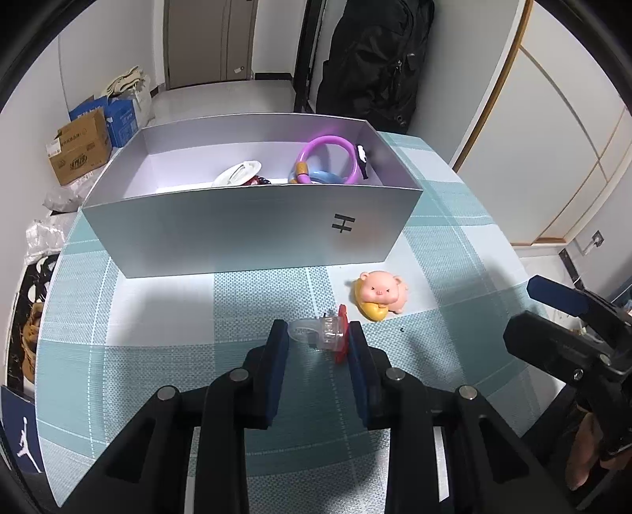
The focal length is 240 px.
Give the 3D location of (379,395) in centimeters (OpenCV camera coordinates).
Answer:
(2.1, 4.1, 7.0)

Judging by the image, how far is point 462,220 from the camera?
211mm

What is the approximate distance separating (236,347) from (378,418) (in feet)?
0.267

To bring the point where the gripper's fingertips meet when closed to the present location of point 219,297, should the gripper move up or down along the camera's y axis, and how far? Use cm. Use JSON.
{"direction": "up", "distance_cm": 1.9}

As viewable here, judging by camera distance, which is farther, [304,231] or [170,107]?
[170,107]

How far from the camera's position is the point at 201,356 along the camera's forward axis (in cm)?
11.1

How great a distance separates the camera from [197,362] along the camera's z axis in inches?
4.29

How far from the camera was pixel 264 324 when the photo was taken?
0.420ft

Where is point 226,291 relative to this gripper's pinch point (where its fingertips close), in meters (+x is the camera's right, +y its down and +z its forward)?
(-0.052, -0.022, 0.004)

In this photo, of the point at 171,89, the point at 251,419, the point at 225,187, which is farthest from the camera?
the point at 171,89

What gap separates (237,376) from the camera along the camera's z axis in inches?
2.95

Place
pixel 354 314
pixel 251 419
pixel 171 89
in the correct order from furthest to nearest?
pixel 171 89 > pixel 354 314 > pixel 251 419

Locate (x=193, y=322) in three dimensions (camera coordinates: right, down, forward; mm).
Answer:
(-67, 29, 120)

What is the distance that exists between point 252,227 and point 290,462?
11.6 centimetres

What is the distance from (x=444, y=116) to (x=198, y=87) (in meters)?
2.206

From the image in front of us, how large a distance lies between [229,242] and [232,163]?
94 millimetres

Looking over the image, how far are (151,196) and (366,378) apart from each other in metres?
0.113

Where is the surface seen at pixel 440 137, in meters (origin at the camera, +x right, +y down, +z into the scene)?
(0.239, -0.251, 0.370)

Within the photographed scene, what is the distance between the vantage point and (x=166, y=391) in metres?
0.063

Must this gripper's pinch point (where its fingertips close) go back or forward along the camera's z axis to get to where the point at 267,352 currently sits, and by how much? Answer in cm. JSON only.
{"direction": "back", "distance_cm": 4.1}

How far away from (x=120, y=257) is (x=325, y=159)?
17.1cm

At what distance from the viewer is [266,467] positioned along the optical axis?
84mm

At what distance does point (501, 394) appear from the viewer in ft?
0.378

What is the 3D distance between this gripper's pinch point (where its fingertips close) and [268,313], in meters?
0.028

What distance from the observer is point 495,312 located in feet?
0.503

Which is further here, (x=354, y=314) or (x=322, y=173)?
(x=322, y=173)

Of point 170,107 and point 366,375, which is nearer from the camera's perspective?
point 366,375
